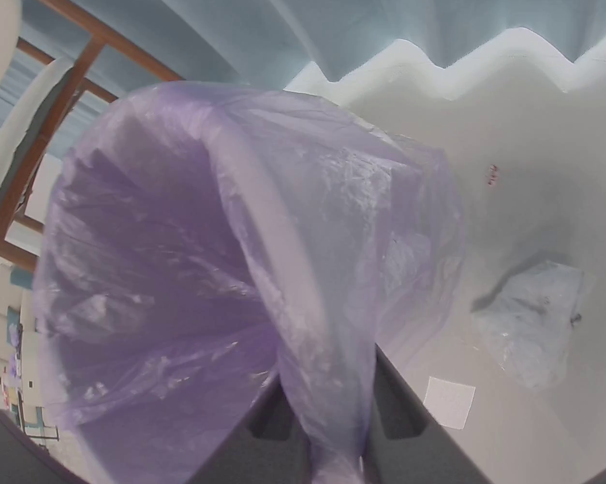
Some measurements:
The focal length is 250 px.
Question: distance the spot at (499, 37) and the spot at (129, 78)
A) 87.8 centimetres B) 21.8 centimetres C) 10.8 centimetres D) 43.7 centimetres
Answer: A)

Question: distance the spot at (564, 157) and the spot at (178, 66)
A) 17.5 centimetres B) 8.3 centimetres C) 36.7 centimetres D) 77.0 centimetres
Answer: D)

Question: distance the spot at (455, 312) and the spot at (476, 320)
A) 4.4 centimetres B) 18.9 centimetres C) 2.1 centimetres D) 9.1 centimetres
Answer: A)

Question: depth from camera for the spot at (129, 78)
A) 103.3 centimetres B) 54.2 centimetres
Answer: B)

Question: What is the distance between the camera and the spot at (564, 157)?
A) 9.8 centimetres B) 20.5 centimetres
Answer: B)

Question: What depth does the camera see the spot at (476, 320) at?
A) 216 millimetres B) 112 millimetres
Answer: A)

